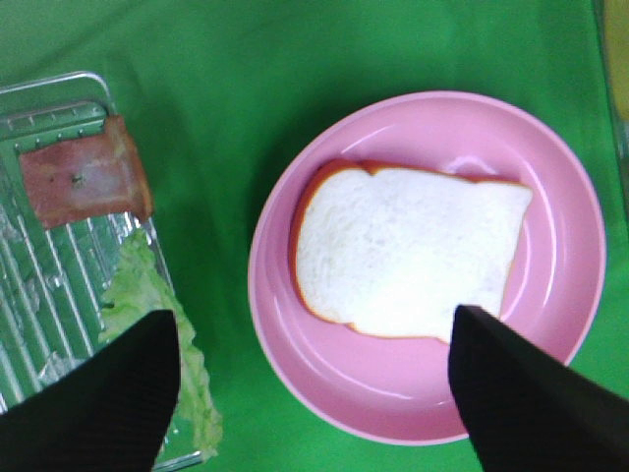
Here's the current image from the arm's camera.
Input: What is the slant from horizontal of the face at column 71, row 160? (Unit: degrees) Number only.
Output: 12
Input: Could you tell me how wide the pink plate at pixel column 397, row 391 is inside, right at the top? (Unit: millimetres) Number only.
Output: 197
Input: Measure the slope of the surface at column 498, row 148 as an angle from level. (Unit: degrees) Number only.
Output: 25
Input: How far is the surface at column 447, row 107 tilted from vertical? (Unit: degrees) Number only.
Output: 30
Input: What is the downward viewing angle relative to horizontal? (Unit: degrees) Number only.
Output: 75
